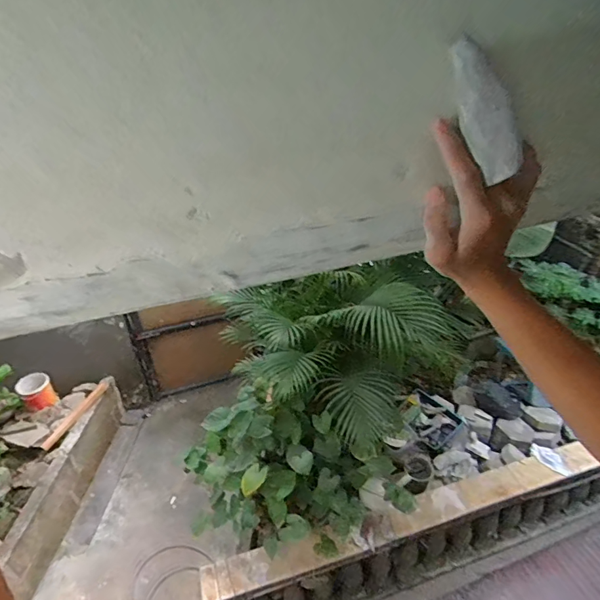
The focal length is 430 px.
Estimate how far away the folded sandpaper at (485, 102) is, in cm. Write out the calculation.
Endpoints: (463, 35), (505, 180)
True size ≈ 10.4 cm
Size in pixels = sqrt((505 - 463)^2 + (180 - 35)^2) = 151 px
Distance = focal length * true size / size in pixels = 430 * 10.4 / 151 = 29.6 cm
